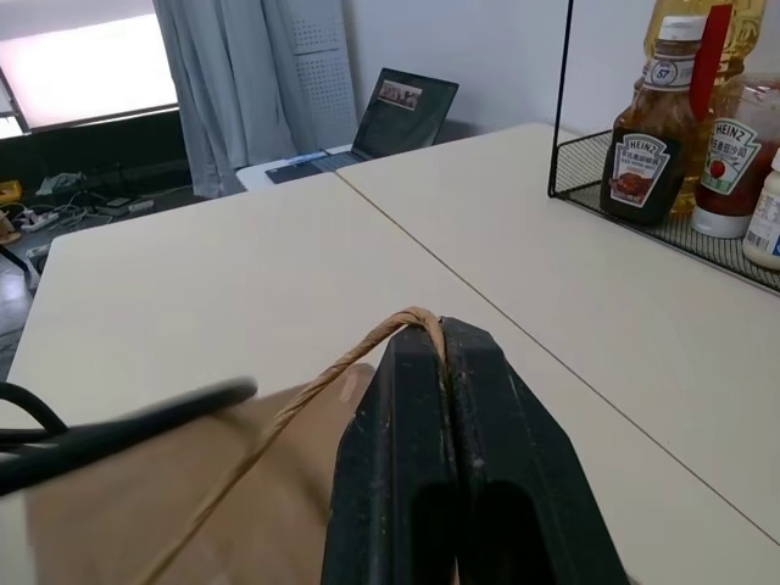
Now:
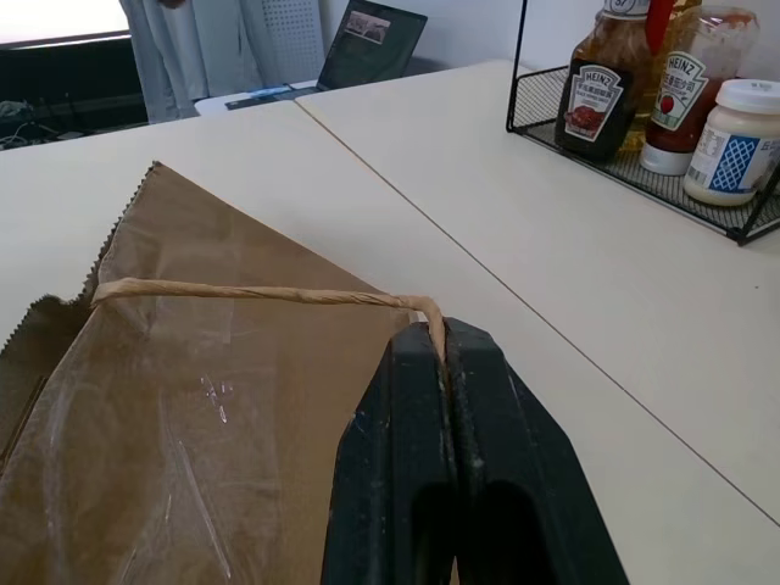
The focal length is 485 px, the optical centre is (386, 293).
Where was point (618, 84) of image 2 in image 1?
[664, 152]
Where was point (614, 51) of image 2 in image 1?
[659, 120]
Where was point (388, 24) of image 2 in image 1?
[420, 92]
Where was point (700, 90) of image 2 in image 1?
[752, 156]
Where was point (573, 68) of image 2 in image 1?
[616, 137]
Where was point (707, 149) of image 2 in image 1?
[767, 214]
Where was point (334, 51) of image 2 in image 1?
[368, 118]
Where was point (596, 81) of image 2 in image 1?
[641, 148]
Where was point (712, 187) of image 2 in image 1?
[776, 252]
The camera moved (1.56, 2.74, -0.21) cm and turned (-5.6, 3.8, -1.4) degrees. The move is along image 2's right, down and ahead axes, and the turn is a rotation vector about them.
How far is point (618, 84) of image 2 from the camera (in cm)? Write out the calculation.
Match in image 1: (664, 152)
Lens distortion: small
Without the rotation = (664, 152) rotated by (5.6, -3.8, 1.4) degrees = (635, 112)
Parallax in y = 112 - 84 = 28 px
Pixels from centre = 112 - 293 = -181 px
Depth = (focal length · move down - pixels from centre · move ahead) / parallax = (485 · 2.74 - (-181) · (-0.21)) / 28 = (1328.9 - 38.01) / 28 = 1290.89 / 28 = 46.1 cm
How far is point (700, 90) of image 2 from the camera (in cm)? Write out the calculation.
Match in image 1: (752, 156)
Lens distortion: small
Without the rotation = (752, 156) rotated by (5.6, -3.8, 1.4) degrees = (718, 120)
Parallax in y = 120 - 90 = 30 px
Pixels from centre = 120 - 293 = -173 px
Depth = (focal length · move down - pixels from centre · move ahead) / parallax = (485 · 2.74 - (-173) · (-0.21)) / 30 = (1328.9 - 36.33) / 30 = 1292.57 / 30 = 43.1 cm
